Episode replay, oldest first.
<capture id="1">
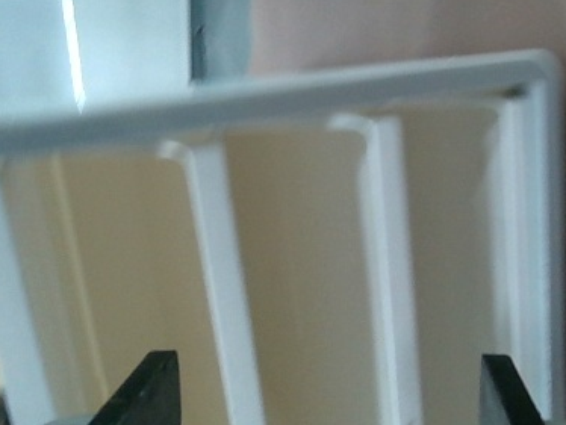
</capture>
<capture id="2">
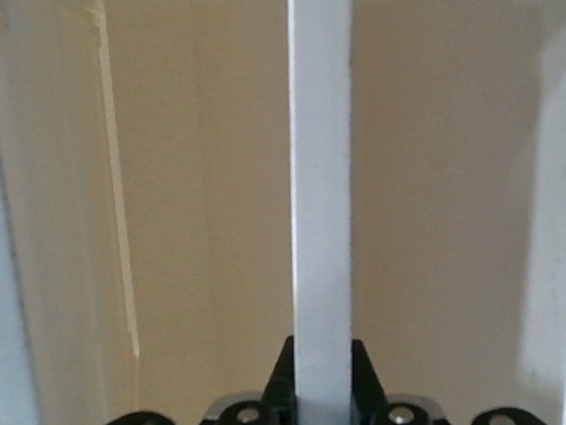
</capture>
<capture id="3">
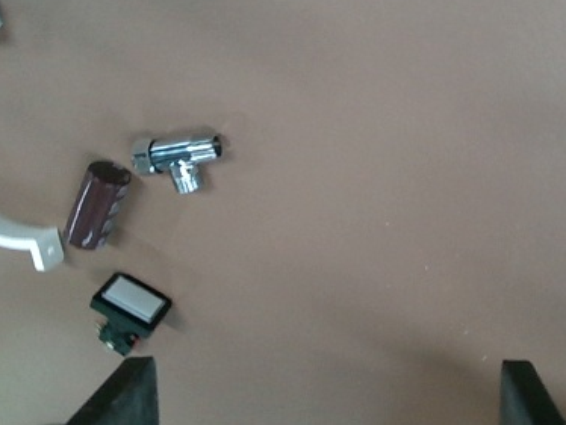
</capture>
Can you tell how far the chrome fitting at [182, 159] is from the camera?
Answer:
15.9 inches
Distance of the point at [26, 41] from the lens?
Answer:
16.6 inches
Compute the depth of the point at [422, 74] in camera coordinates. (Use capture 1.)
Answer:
8.6 inches
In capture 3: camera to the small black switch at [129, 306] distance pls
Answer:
18.0 inches
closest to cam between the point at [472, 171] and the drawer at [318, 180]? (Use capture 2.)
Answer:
The drawer at [318, 180]
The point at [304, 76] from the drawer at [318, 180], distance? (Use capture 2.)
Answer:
0.8 inches
